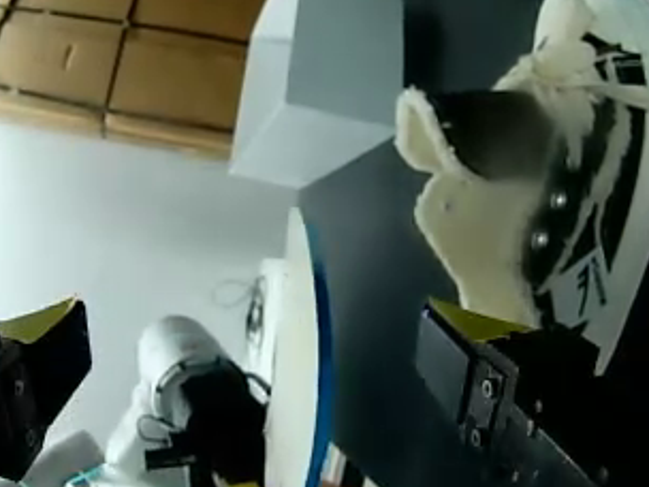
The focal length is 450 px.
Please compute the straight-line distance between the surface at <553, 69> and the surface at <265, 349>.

133.9 cm

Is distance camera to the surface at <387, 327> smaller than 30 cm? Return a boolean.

False

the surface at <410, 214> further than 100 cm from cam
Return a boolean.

False

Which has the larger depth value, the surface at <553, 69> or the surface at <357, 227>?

The surface at <357, 227>

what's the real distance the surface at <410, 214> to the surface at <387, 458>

25.0 cm

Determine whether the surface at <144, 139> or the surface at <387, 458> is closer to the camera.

The surface at <387, 458>

